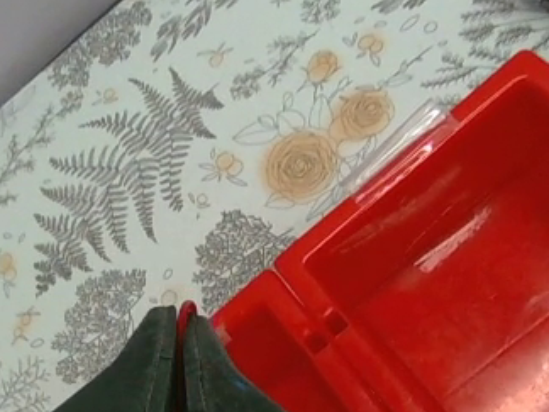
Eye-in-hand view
* **camera range to the spot at (126, 44):** 424 millimetres
* **nearer to lens (the spot at (70, 309) / the spot at (534, 348)):** The spot at (534, 348)
* **the spot at (94, 178) camera distance:** 395 millimetres
* **distance from camera to the spot at (129, 99):** 407 millimetres
* **3D dist the spot at (129, 99) to the spot at (94, 178):** 55 millimetres
* **distance camera to the spot at (314, 43):** 376 millimetres
* **depth at the spot at (370, 19):** 370 millimetres
* **Distance (the spot at (370, 19), the spot at (314, 43)):** 31 millimetres
